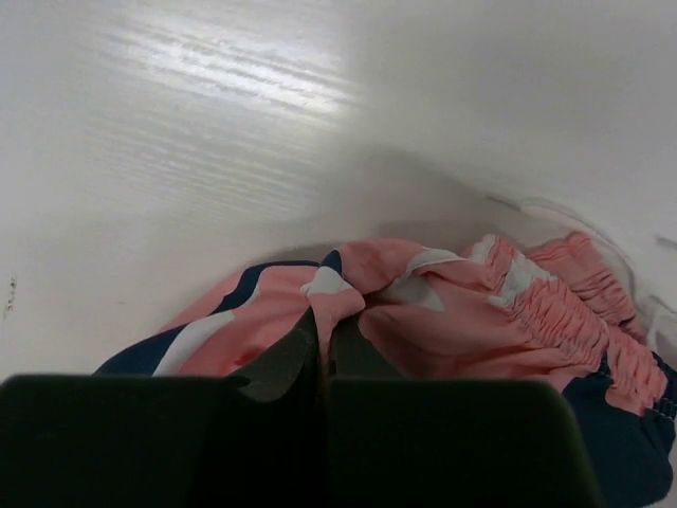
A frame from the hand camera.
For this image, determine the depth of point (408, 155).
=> 16.0cm
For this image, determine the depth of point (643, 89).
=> 14.7cm
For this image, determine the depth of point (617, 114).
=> 15.1cm
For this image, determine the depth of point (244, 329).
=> 15.1cm
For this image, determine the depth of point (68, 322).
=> 19.8cm
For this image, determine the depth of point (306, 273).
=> 15.8cm
